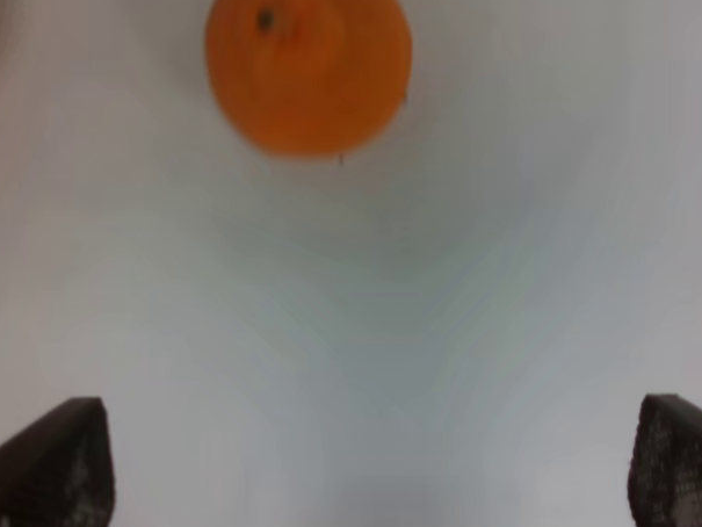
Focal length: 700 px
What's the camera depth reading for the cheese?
No cheese in view, so I can't say.
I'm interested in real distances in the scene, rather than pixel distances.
Please determine how far apart the spot at pixel column 623, row 264 and the spot at pixel column 542, row 209 are.
Around 1.7 in.
